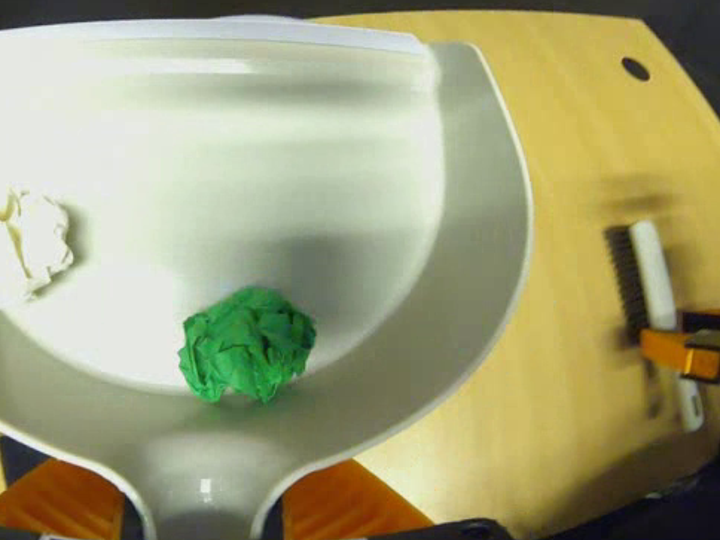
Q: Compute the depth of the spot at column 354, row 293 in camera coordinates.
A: Approximately 0.159 m.
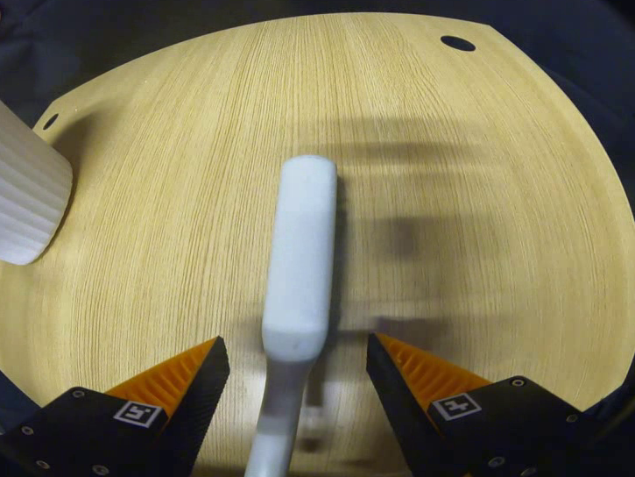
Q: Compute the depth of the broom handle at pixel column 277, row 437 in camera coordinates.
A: Approximately 0.110 m.
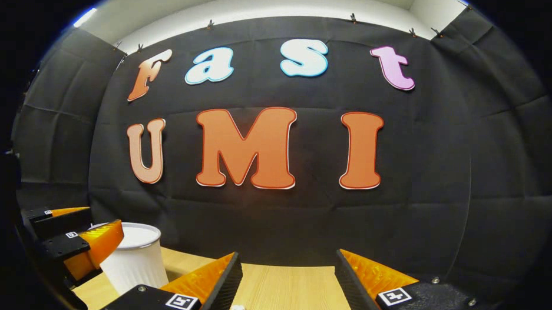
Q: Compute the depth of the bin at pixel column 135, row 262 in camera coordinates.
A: Approximately 0.281 m.
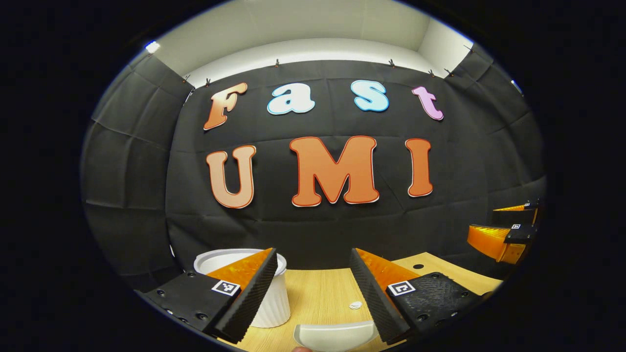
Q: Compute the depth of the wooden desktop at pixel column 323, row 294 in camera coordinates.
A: Approximately 0.353 m.
